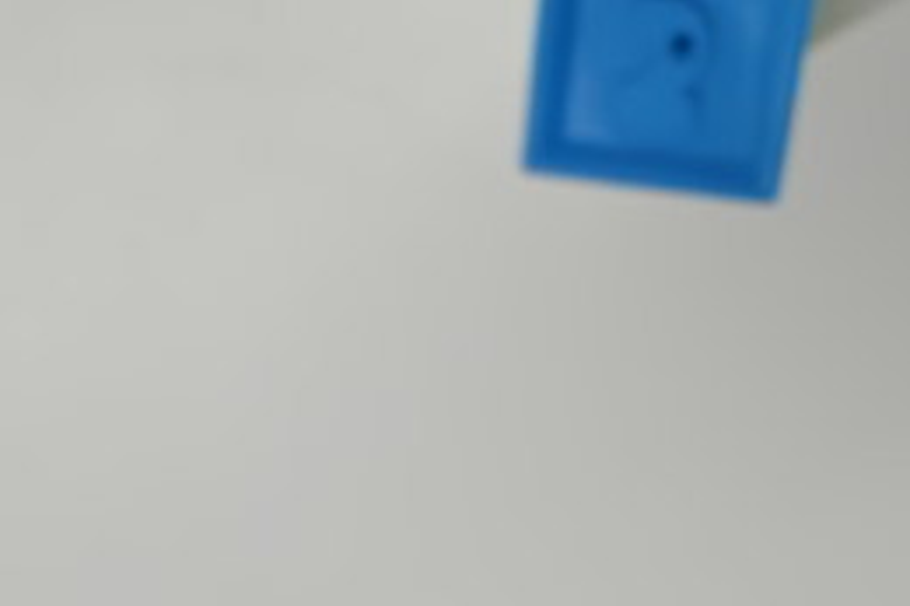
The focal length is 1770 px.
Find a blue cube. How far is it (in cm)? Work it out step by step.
Position in the image: (673, 5)
Edge pixels: (541, 27), (802, 58)
Span in the image = √((802 − 541)² + (58 − 27)²) = 263 px
Real span ≈ 5.2 cm
Depth = focal length × real span ÷ span in the image = 1770 × 5.2 ÷ 263 = 35.0 cm
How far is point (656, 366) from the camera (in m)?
0.481
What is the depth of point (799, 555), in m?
0.498
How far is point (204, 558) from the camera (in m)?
0.500
